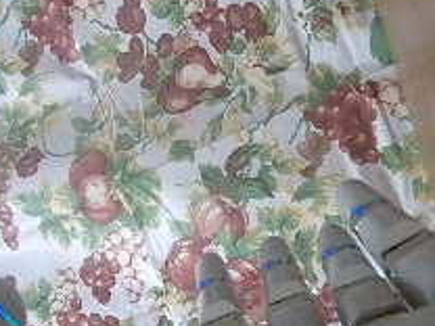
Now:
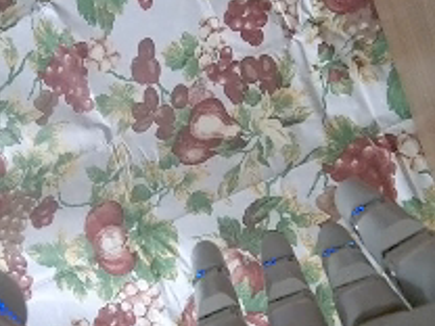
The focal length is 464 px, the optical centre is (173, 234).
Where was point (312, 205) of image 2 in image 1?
[294, 152]
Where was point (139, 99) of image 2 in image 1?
[124, 49]
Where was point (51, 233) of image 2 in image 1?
[36, 182]
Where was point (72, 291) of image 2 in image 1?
[57, 240]
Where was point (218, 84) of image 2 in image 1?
[203, 33]
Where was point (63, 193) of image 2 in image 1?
[48, 143]
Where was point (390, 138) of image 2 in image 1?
[371, 85]
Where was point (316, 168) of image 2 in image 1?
[298, 115]
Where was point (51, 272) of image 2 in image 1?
[36, 222]
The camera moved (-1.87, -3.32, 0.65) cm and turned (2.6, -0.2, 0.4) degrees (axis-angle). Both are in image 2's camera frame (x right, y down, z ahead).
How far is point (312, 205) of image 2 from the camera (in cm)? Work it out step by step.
Match in image 1: (294, 152)
Lens distortion: small, but non-square pixels can throw off triangulation
Estimated depth ≈ 52.6 cm
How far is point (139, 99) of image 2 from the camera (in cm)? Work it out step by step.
Match in image 1: (124, 49)
Lens distortion: small, but non-square pixels can throw off triangulation
Estimated depth ≈ 64.0 cm
